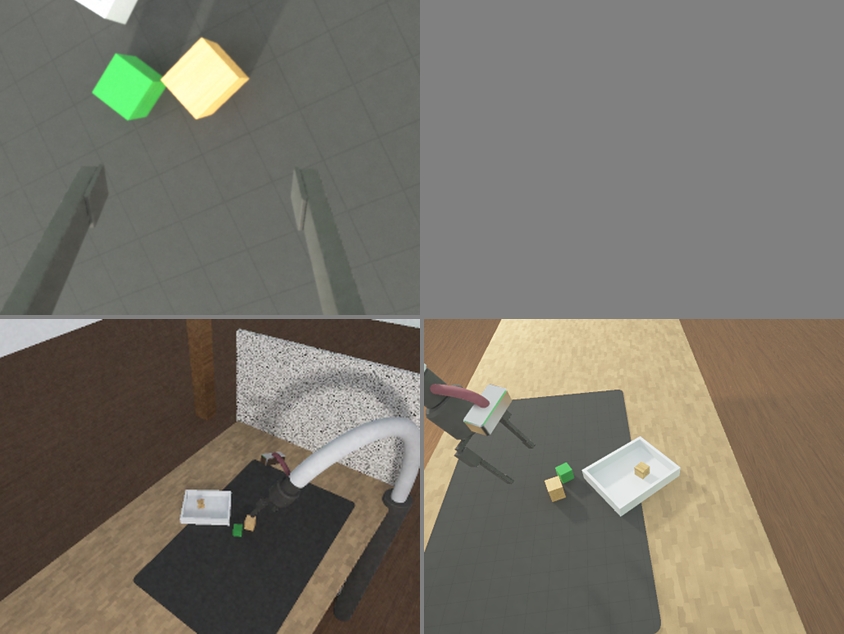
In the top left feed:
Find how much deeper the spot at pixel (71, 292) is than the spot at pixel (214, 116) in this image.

roughly 4.9cm

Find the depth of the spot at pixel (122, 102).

roughly 24.1cm

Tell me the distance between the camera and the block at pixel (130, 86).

roughly 23.8cm

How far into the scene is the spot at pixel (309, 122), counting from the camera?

roughly 24.3cm

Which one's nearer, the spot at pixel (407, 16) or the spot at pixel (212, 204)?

the spot at pixel (407, 16)

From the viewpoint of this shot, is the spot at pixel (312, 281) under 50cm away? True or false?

true

